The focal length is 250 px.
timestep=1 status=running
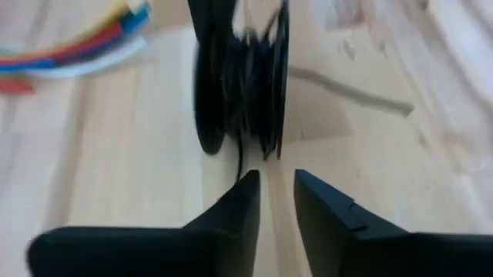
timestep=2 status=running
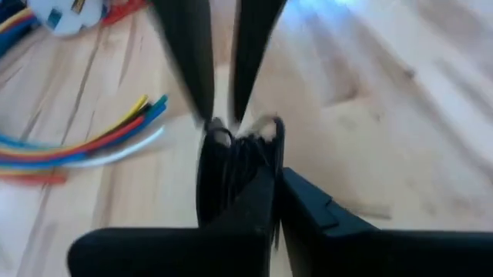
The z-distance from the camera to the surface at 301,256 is 7 cm.
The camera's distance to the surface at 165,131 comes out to 20 cm.
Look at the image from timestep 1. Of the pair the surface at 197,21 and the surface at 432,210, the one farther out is the surface at 432,210.
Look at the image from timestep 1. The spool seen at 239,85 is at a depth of 11 cm.
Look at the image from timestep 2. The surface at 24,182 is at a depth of 19 cm.
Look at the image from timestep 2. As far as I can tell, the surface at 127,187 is 18 cm from the camera.
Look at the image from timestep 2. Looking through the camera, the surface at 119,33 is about 31 cm away.
